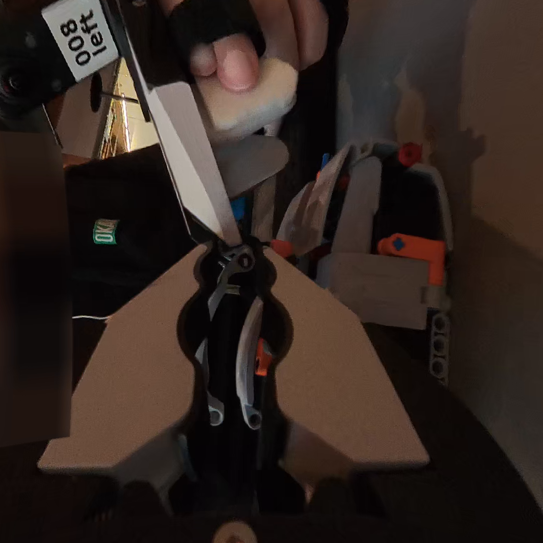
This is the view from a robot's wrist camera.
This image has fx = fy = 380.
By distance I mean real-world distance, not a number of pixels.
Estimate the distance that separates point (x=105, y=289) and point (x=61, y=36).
around 24.2 cm

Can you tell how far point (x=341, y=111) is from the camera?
around 28.8 cm

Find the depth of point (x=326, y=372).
around 8.2 cm

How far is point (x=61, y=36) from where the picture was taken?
around 19.4 cm

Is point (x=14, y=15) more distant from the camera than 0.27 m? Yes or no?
no

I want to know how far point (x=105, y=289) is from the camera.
around 38.1 cm

